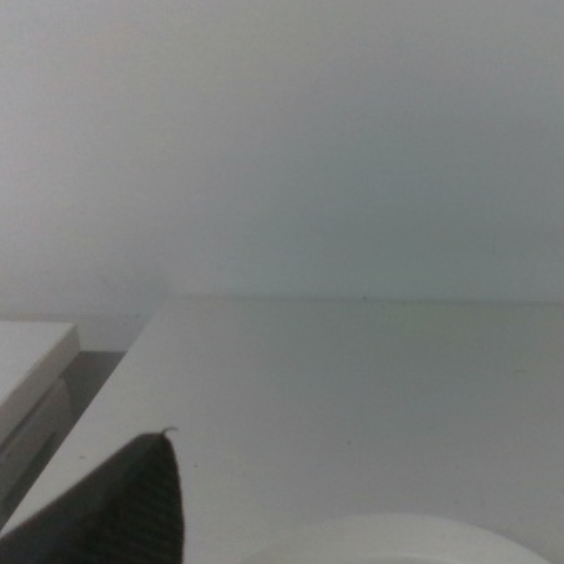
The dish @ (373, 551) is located 11in from the end effector's fingertips.
